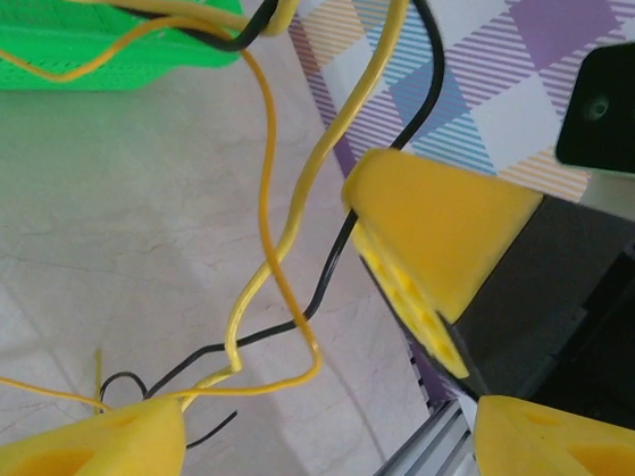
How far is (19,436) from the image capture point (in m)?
0.223

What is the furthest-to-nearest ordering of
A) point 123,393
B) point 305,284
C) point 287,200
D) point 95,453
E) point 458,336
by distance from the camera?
point 287,200 → point 305,284 → point 123,393 → point 458,336 → point 95,453

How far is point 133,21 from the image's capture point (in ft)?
1.233

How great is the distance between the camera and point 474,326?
9.9 cm

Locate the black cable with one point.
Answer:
[333, 260]

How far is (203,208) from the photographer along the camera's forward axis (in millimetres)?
381

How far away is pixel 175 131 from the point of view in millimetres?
389

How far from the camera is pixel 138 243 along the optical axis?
1.045 ft

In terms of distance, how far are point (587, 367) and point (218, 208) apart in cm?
32.5

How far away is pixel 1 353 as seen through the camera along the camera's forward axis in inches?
9.09

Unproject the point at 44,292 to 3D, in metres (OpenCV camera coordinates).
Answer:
(-0.158, 0.032, 0.259)

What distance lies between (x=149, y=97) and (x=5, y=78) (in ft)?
0.430

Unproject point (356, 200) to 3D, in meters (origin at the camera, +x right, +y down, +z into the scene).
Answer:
(0.009, -0.009, 0.106)

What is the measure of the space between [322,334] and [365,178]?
34.9 centimetres

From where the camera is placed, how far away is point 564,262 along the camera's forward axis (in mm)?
102

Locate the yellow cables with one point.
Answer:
[264, 194]

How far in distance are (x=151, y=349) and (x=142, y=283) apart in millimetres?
46

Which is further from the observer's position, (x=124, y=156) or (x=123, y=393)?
(x=124, y=156)

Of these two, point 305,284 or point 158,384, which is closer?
point 158,384
